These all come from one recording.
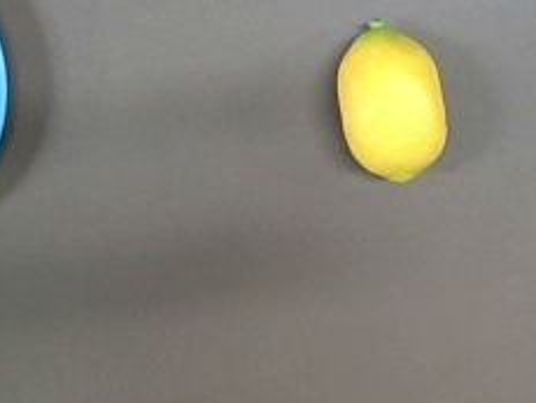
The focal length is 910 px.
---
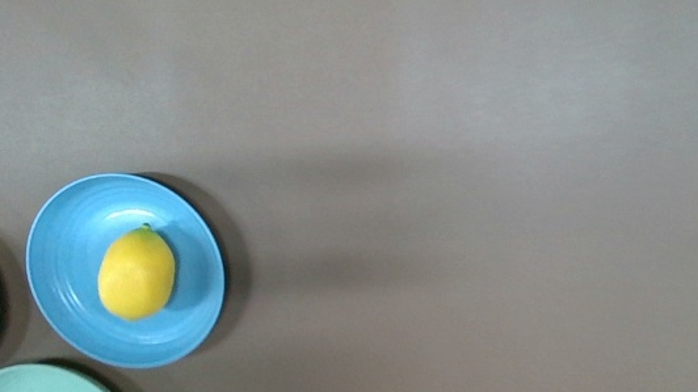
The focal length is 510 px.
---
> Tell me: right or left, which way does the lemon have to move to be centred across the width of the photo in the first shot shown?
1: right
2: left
2
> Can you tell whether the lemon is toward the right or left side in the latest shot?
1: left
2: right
1
